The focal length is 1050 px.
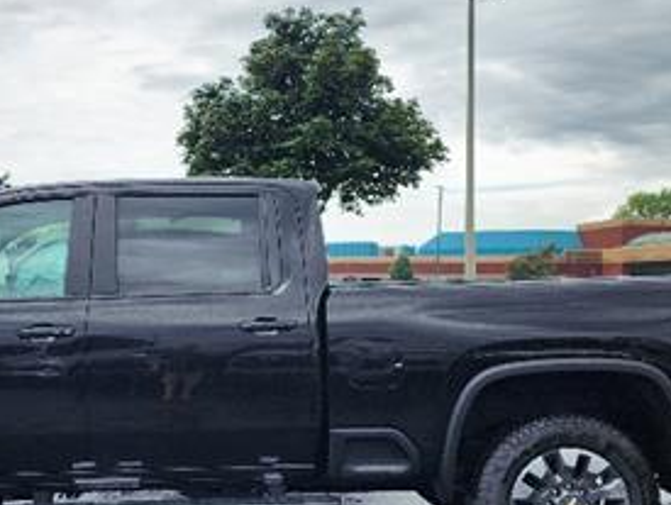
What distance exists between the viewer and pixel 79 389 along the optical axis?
498cm

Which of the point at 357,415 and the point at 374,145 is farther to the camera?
the point at 374,145

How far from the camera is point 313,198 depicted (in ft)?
18.6

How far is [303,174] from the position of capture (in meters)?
32.8

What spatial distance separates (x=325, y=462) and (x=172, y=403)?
32.8 inches

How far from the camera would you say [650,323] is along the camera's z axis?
18.1 ft

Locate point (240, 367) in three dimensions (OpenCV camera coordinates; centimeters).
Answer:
(-47, 56, 514)

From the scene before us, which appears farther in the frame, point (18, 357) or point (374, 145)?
point (374, 145)

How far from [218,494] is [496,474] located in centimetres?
139

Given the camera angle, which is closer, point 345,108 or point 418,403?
point 418,403

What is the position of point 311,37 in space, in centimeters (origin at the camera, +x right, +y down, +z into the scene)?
(-88, -695, 3514)

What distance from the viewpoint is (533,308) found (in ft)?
17.8

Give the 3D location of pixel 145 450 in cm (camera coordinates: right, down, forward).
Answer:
(-94, 98, 508)

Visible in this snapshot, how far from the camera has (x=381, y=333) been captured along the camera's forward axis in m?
5.29

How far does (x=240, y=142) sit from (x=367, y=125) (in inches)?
159

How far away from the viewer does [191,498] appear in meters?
5.16

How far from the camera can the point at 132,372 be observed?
198 inches

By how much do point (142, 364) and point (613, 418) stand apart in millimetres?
2536

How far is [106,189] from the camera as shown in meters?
5.38

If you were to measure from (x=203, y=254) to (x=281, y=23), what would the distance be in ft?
101

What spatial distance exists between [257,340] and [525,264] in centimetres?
5806
